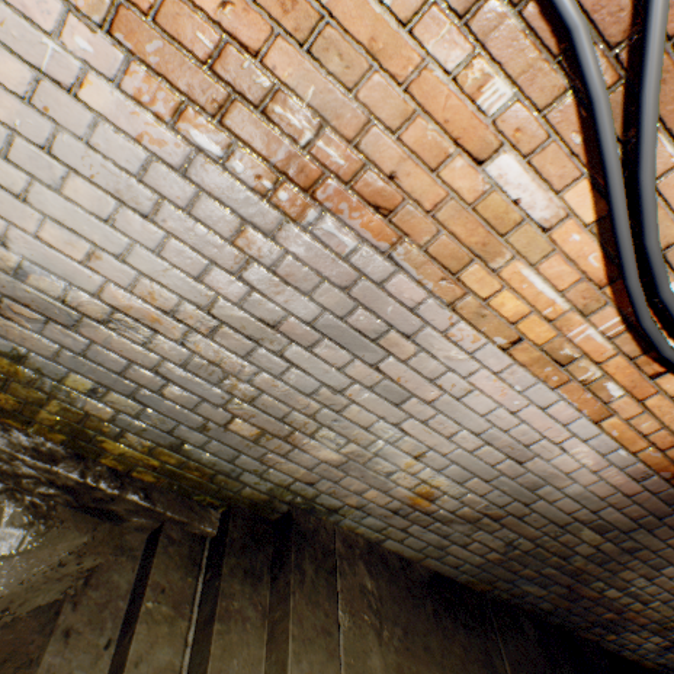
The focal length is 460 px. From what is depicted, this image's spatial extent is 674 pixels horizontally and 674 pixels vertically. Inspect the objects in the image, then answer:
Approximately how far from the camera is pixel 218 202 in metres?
1.33

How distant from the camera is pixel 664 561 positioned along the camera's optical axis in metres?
2.81

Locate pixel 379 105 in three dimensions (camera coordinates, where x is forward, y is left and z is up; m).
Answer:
(1.16, -0.11, 0.60)

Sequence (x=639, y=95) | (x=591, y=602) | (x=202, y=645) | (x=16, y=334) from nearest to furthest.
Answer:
1. (x=639, y=95)
2. (x=16, y=334)
3. (x=202, y=645)
4. (x=591, y=602)

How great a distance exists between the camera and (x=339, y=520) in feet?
8.02

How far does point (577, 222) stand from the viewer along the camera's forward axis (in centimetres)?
139

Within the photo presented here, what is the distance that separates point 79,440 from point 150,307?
84 cm

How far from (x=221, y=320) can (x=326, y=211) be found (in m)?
0.55

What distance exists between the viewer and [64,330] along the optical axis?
5.26 feet

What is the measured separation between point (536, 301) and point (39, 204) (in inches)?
62.5

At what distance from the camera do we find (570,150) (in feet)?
4.08

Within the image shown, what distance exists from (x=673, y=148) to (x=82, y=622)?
258 centimetres

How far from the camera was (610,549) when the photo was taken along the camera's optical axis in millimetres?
2716

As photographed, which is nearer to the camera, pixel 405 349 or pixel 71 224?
pixel 71 224

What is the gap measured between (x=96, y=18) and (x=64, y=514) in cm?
195

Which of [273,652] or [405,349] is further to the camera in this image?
[273,652]

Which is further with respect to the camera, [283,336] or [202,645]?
[202,645]

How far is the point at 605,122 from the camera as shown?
3.69ft

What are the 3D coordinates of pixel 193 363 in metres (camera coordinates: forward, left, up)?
(1.73, 0.54, -0.10)

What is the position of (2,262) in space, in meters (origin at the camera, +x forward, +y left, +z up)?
(1.42, 1.07, 0.24)

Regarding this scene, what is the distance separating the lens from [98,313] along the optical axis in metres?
1.56

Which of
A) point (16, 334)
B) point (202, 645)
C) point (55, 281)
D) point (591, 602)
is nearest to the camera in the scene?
point (55, 281)

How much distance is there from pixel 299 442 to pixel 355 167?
1.22 m
